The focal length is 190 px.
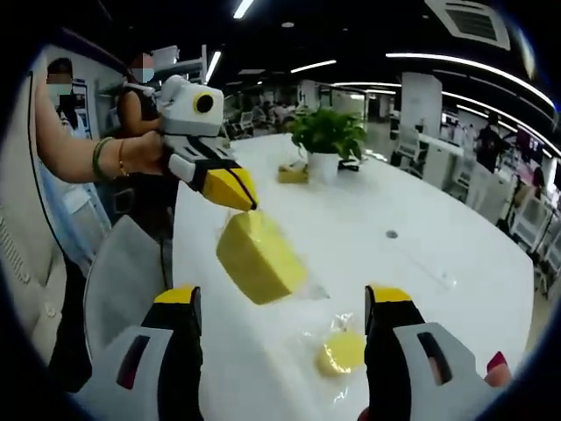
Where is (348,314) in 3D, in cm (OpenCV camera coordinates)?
(12.7, 20.4, 29.6)

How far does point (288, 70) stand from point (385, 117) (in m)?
3.127

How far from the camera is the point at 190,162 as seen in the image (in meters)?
0.158

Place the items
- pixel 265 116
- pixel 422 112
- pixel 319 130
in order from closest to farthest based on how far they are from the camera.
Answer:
pixel 319 130
pixel 422 112
pixel 265 116

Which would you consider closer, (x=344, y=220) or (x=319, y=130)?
(x=344, y=220)

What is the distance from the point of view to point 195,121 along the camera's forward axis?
0.597 ft

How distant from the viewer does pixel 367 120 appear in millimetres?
4402

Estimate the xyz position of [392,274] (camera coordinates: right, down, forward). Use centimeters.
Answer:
(25.8, 15.8, 36.0)

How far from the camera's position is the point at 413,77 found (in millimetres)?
3125

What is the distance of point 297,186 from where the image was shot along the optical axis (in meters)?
0.775

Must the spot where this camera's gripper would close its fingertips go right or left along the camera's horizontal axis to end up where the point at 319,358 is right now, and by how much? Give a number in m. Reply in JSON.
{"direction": "right", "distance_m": 0.048}

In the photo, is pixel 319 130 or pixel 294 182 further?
pixel 294 182

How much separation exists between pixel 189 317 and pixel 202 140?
0.652ft

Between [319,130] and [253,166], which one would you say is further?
[253,166]

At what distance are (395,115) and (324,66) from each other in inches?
100.07

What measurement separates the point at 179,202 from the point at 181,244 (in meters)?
0.294

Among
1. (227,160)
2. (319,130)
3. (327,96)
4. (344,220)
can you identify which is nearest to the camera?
(227,160)

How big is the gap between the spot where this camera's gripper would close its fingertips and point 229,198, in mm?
89

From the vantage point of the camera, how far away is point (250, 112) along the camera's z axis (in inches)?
202.70

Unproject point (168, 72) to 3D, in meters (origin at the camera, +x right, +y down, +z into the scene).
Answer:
(-1.434, -1.713, 1.543)

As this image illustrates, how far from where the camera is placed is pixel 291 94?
4.891m

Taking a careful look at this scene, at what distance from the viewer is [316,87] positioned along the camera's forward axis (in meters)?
4.667

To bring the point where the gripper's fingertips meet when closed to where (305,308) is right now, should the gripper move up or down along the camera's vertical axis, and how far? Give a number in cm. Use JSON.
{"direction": "down", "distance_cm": 13.8}

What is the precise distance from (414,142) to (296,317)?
3.327m

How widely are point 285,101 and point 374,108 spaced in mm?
2675

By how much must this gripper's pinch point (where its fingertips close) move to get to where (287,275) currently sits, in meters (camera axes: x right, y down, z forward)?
(-0.006, 0.004, 0.025)

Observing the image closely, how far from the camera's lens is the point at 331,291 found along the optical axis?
1.139 feet
